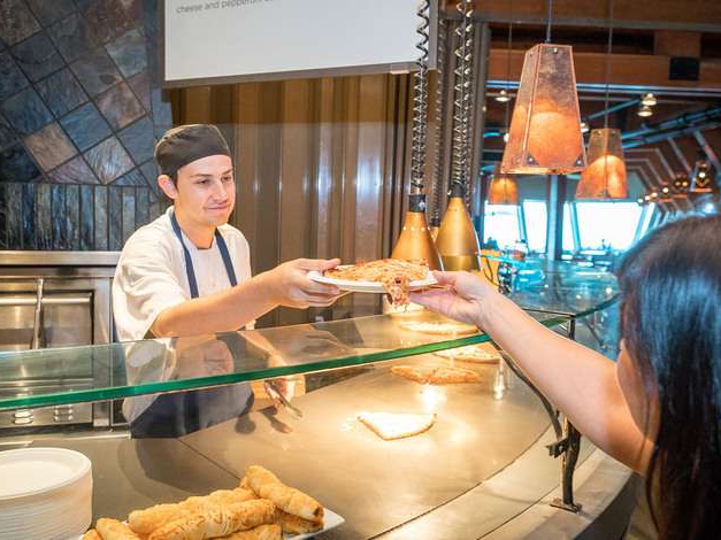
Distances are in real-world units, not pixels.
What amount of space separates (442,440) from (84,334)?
290 cm

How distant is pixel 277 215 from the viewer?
378cm

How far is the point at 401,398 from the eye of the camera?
172 centimetres

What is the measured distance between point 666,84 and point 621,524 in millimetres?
5207

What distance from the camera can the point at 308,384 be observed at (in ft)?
5.45

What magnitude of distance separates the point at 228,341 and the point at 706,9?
5.66 meters

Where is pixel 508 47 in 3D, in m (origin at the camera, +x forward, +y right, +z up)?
(5.35, 1.35, 2.03)

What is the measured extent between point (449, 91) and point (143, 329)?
9.76ft

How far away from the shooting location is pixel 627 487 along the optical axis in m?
1.64

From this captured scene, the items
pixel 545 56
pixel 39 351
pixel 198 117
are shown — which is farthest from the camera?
pixel 198 117

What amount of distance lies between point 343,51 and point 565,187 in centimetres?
1083

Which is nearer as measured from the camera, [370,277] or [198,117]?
[370,277]

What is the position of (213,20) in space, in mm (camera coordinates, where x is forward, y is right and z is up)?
(2949, -743, 1262)

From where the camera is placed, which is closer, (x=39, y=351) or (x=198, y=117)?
(x=39, y=351)

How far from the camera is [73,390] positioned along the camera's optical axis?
0.83m

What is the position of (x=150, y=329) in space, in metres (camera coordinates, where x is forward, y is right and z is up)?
(1.88, -0.68, -0.19)

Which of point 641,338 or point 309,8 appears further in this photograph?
point 309,8

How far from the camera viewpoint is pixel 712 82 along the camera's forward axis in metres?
5.77

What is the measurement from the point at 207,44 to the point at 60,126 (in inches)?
75.4

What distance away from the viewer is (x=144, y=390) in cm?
87

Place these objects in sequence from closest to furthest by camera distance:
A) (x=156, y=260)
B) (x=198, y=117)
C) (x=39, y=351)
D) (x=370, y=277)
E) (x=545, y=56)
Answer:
(x=39, y=351), (x=370, y=277), (x=156, y=260), (x=545, y=56), (x=198, y=117)

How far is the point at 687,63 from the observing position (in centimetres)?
555

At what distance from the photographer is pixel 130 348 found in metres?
1.10
